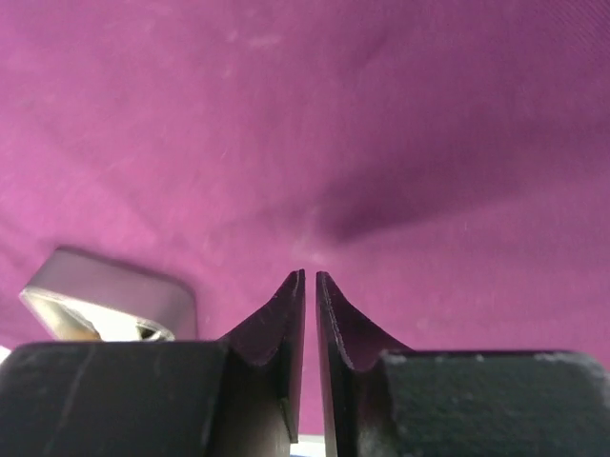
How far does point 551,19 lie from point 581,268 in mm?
93

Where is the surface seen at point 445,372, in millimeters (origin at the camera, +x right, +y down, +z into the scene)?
(12, 12, 32)

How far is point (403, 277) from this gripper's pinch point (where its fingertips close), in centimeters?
4.3

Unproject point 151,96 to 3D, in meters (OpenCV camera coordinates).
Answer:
(-0.053, -0.045, 0.121)

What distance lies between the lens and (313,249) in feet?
0.531

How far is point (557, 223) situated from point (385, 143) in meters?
0.064

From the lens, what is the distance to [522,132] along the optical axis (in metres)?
0.103

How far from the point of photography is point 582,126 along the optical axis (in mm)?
98

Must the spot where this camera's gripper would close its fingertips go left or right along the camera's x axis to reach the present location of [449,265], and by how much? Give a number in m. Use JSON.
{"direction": "right", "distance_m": 0.057}

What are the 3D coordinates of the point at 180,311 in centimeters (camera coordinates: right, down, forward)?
(-7.5, 4.4, 21.2)

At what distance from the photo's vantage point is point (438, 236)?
14.0 centimetres

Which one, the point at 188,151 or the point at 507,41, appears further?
the point at 188,151

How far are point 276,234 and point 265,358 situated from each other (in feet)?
0.319

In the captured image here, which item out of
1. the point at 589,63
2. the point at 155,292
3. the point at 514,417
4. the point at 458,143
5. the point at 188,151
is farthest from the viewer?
the point at 155,292

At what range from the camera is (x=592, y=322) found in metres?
0.158

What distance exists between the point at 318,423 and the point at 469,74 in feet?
1.181

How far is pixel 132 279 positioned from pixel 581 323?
0.221 meters

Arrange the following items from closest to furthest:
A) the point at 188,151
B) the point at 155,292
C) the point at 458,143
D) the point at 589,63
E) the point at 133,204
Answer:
the point at 589,63, the point at 458,143, the point at 188,151, the point at 133,204, the point at 155,292

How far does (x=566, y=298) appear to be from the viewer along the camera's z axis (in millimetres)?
150

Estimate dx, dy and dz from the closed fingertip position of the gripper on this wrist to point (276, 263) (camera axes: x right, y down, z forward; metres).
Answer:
(-0.015, -0.004, 0.027)

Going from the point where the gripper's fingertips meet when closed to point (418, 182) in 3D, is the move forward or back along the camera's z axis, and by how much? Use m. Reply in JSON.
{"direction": "back", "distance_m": 0.026}

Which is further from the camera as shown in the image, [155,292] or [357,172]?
[155,292]

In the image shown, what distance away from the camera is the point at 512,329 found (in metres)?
0.175

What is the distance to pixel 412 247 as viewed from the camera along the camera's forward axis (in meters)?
0.147

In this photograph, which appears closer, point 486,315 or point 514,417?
point 514,417

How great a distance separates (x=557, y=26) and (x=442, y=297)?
0.113 metres

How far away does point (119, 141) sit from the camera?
0.139 m
